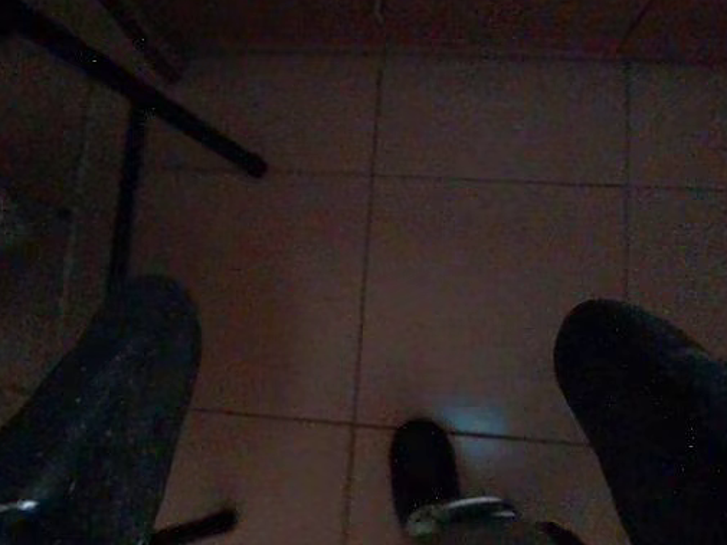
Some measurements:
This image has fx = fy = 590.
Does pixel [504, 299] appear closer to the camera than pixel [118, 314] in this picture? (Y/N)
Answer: N
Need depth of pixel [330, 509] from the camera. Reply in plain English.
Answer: Pixel [330, 509] has a depth from the camera of 66.7 cm.
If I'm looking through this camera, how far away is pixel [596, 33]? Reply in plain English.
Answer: The camera's distance to pixel [596, 33] comes out to 69.8 cm.
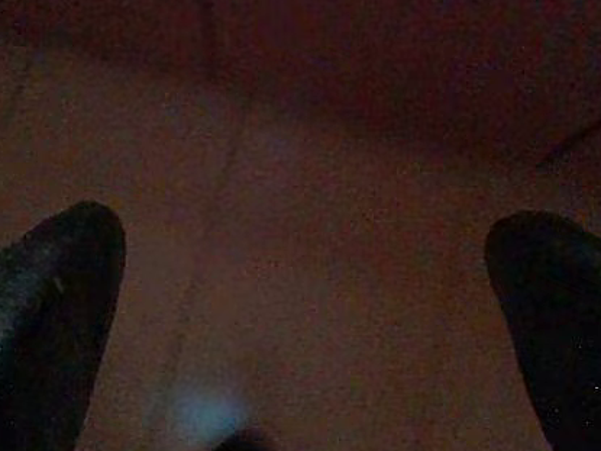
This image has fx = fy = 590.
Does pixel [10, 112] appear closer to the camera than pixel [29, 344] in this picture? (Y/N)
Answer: N
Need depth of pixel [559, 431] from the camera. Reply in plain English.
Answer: Pixel [559, 431] has a depth from the camera of 8.3 cm.
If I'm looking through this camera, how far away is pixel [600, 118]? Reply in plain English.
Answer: The camera's distance to pixel [600, 118] comes out to 60.6 cm.
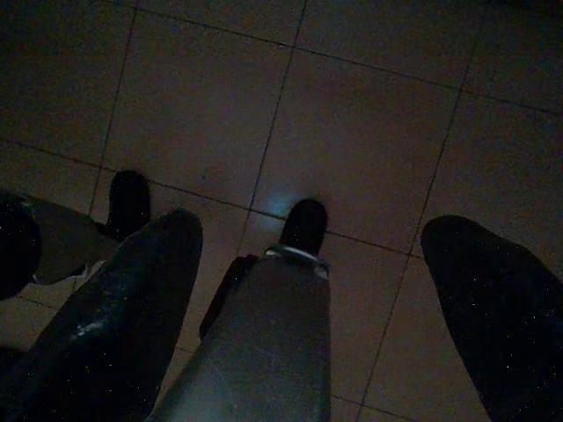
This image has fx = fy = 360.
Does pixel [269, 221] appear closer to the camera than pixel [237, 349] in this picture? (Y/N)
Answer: N
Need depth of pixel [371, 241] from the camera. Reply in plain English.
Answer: Pixel [371, 241] has a depth from the camera of 63.7 cm.
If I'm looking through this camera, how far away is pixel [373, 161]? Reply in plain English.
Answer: The camera's distance to pixel [373, 161] comes out to 62.7 cm.
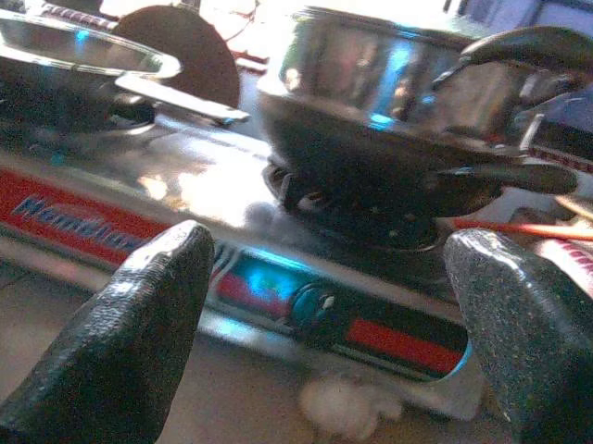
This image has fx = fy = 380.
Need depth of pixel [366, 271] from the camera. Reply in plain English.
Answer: Pixel [366, 271] has a depth from the camera of 29.2 cm.
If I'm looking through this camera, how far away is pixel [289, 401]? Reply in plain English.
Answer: The camera's distance to pixel [289, 401] comes out to 28.3 cm.
